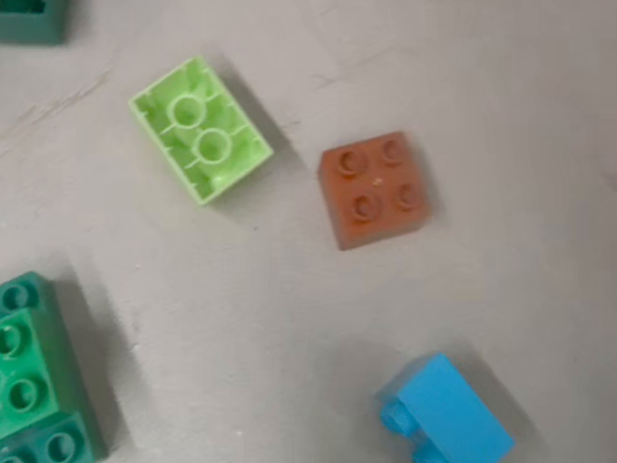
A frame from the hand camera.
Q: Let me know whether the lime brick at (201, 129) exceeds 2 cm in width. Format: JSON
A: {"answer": true}
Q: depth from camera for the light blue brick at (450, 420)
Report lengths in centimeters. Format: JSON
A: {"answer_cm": 18.2}
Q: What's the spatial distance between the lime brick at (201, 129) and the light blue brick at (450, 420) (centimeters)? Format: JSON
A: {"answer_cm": 12.3}
